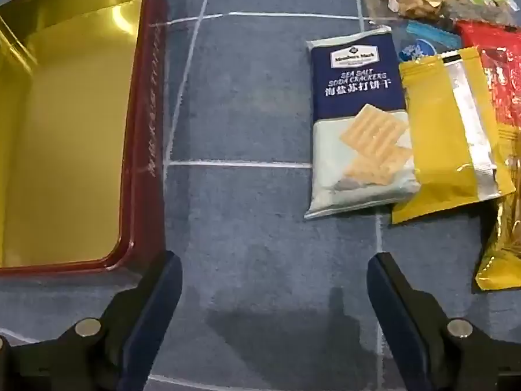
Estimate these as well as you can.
Wider than 2 cm? I mean the blue cracker pack at (361, 138).
Yes

Checking: how far is the blue cracker pack at (361, 138) from the yellow pouch at (461, 167)?
Best guess: 5.6 cm.

